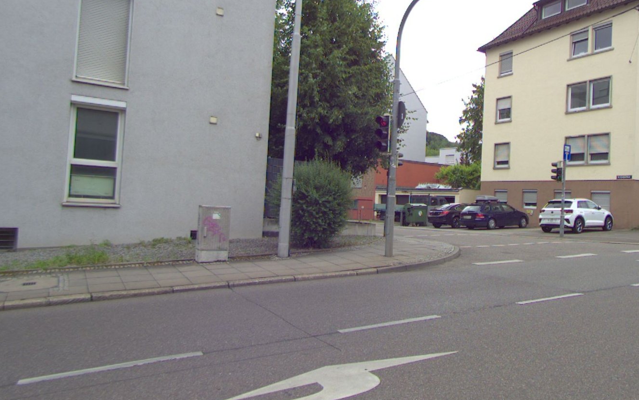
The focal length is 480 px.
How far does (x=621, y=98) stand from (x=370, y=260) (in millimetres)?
20758

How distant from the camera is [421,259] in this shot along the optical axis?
1030 centimetres

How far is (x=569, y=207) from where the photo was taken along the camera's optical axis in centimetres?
2117

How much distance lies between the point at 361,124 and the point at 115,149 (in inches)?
265

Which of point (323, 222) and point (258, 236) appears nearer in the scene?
point (323, 222)

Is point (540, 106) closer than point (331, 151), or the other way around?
point (331, 151)

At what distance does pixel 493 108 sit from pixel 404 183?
1478 centimetres

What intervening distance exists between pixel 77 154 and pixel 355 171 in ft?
26.7

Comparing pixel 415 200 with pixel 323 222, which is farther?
pixel 415 200

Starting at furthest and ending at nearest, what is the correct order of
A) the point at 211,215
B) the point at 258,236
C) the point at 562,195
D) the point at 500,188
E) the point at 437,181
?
the point at 437,181 > the point at 500,188 > the point at 562,195 > the point at 258,236 > the point at 211,215

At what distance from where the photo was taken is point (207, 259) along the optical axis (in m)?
9.66

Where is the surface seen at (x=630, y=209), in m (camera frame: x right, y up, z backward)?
(15.52, -0.49, -23.08)

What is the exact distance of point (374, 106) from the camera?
1388 centimetres

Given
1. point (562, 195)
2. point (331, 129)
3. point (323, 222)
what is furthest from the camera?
point (562, 195)

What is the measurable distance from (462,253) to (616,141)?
1713 centimetres

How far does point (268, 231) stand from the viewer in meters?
13.6

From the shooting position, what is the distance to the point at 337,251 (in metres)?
10.9

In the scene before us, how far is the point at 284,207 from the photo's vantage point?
10541 mm

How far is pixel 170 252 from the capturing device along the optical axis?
388 inches

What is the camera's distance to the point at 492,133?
30.7 meters

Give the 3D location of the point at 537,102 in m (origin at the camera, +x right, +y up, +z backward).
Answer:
(13.13, 5.64, -27.84)

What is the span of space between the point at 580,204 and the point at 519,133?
8400mm

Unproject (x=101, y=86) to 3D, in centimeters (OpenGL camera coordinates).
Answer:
(-508, 256, -1131)
